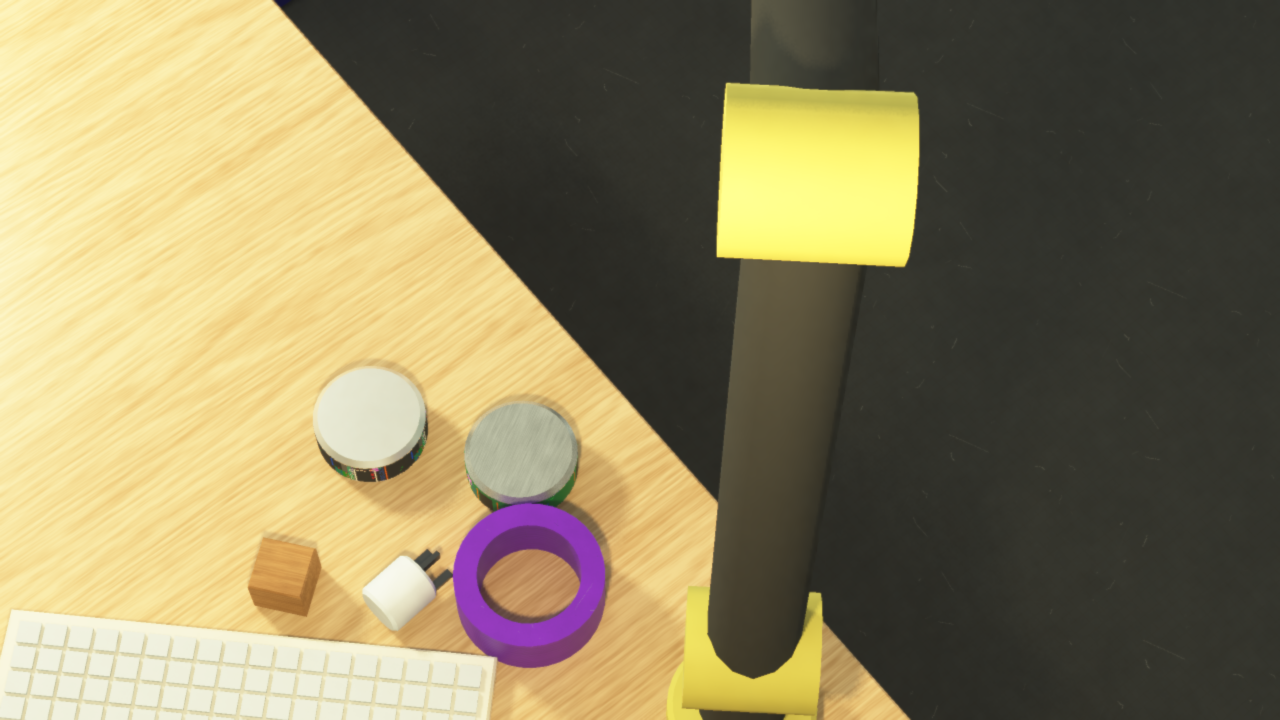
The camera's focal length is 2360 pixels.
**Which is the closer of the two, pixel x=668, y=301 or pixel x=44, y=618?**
Pixel x=44, y=618, I think.

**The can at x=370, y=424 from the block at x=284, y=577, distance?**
About 0.14 m.

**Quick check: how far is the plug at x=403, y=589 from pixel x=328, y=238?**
Around 0.32 m, point to point.

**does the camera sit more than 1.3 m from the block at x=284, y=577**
yes

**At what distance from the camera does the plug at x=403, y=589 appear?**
1.71 m from the camera.

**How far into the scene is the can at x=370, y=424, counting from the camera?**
It's about 1.77 m away.

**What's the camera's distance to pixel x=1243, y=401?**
The camera is 2.68 m from pixel x=1243, y=401.

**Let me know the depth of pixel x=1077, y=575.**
It's about 2.59 m away.

